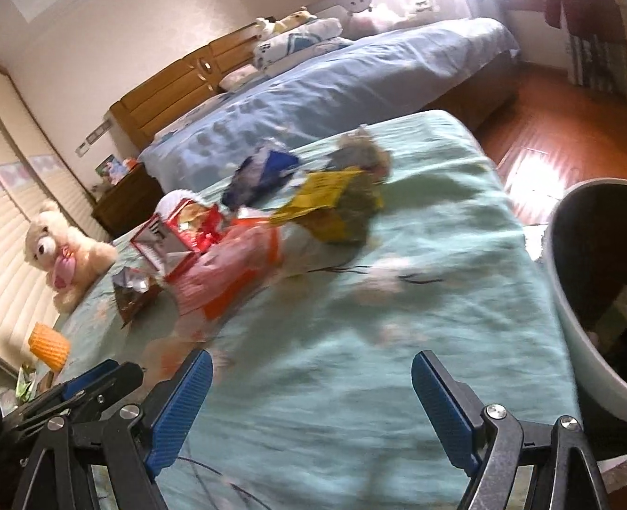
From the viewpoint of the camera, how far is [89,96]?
1.576 metres

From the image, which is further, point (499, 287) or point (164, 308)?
point (164, 308)

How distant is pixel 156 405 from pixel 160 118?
251.4 centimetres

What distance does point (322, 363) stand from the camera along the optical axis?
15.0 cm

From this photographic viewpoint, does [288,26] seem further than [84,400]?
Yes

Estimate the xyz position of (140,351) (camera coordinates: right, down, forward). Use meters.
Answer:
(-0.167, 0.090, 0.233)

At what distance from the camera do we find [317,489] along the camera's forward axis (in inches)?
3.94

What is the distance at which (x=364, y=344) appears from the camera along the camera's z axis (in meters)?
0.148

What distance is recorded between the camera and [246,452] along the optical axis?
0.127 meters

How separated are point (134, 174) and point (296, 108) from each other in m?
1.796

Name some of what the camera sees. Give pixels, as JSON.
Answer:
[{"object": "bin", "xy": [610, 299]}]

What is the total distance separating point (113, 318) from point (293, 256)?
27.4cm

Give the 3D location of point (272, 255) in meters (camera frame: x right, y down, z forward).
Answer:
(-0.031, 0.000, 0.221)

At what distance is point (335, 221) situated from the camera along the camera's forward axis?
0.613ft

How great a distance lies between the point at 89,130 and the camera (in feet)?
5.525

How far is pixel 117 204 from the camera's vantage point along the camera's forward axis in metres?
1.786

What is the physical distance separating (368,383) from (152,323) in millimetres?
229

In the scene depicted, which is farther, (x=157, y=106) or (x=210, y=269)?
(x=157, y=106)
